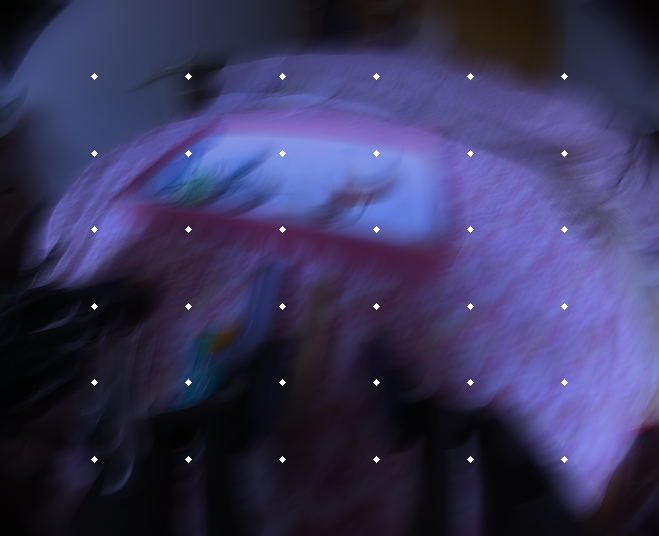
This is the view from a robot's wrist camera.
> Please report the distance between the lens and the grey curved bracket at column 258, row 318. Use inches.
4.7in or so.
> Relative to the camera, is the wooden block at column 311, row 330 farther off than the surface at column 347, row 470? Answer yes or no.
yes
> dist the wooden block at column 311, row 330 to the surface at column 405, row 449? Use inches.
2.9in
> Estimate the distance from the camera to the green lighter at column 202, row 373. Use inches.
I'd say 4.0in.
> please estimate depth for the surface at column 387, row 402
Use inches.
The camera is 3.1in from the surface at column 387, row 402.
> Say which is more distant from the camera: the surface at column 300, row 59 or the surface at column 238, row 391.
The surface at column 300, row 59 is the farther one.
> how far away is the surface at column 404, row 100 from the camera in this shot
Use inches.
Close to 21.9in.
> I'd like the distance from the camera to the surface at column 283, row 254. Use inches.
Depth: 6.3in.
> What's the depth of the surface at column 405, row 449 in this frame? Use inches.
3.6in or so.
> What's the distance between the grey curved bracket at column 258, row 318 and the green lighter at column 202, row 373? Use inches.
1.5in or so.
